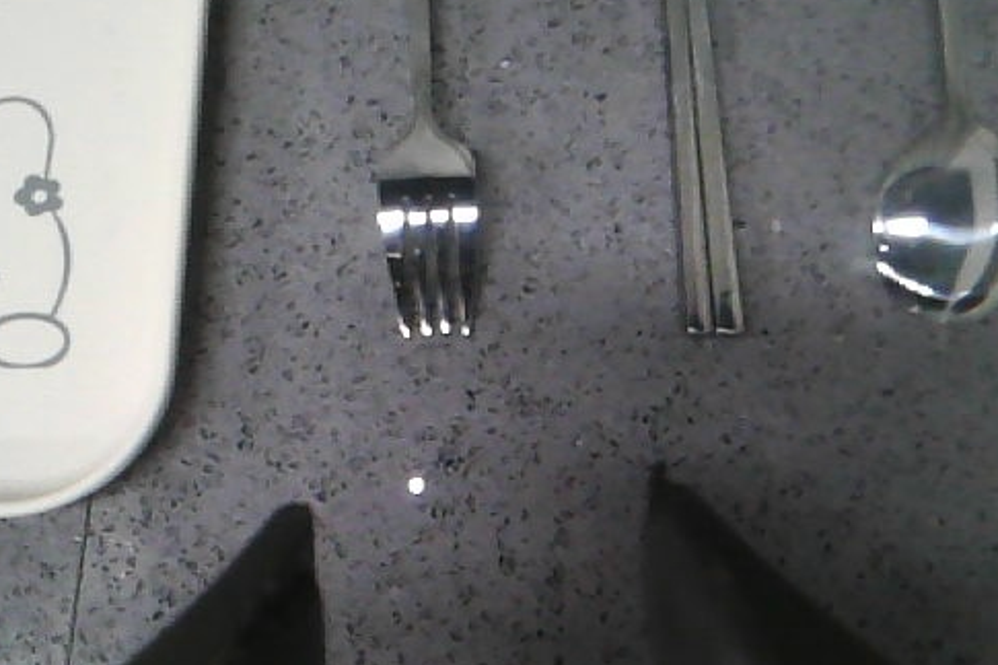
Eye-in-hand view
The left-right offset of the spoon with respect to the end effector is 4.6 in right.
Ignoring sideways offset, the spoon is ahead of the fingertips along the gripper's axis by 5.8 in.
